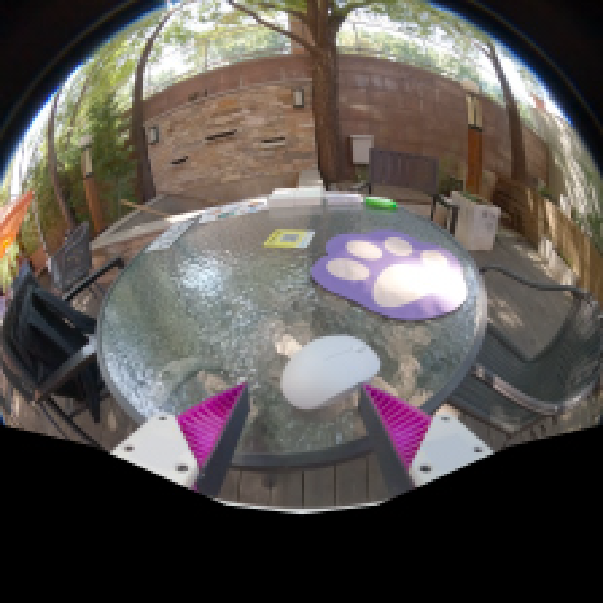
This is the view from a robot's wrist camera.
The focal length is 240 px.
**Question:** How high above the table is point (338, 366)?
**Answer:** 1 inch

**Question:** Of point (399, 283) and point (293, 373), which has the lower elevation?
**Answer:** point (399, 283)

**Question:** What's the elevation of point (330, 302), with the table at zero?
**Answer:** 0 inches

